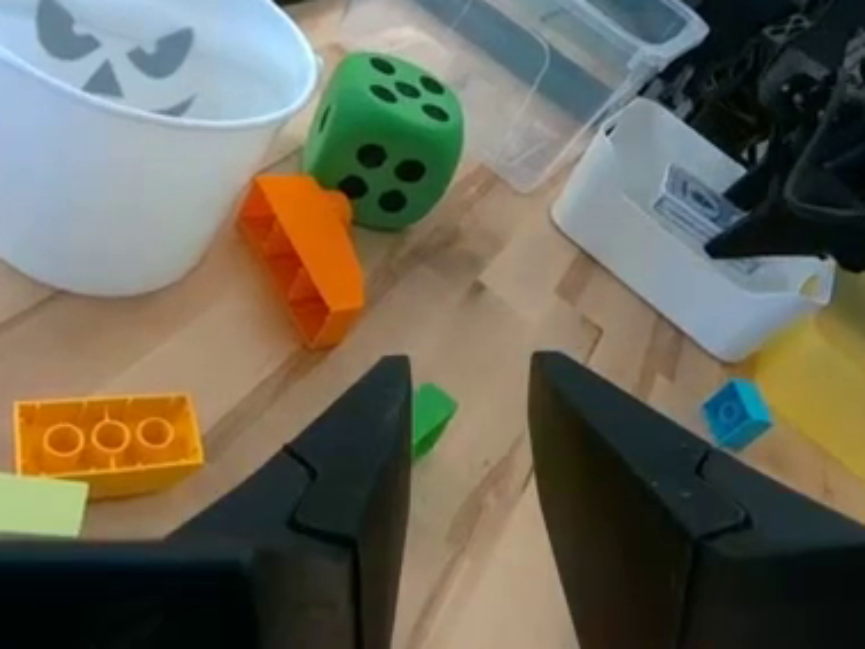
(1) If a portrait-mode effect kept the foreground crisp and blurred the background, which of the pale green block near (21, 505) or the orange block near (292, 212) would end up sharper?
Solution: the pale green block
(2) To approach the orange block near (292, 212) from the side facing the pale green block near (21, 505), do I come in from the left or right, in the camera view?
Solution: left
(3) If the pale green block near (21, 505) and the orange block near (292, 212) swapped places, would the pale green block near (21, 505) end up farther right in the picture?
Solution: yes
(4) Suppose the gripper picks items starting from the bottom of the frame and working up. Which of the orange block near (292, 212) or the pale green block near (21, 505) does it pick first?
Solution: the pale green block
